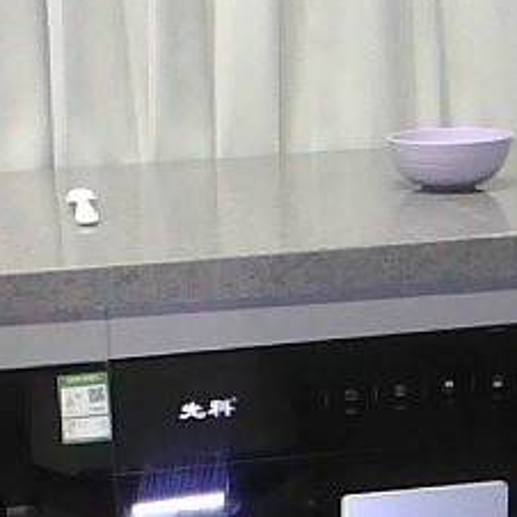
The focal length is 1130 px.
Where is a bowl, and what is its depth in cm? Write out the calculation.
Pixel: (442, 158)
Edges: (394, 158), (504, 158)
Apparent span = 504 - 394 = 110 px
True span ~ 11.4 cm
Distance = focal length * true span / apparent span = 1130 * 11.4 / 110 = 117.1 cm
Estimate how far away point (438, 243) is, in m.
1.00
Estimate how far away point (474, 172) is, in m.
1.20
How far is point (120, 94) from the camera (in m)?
1.59
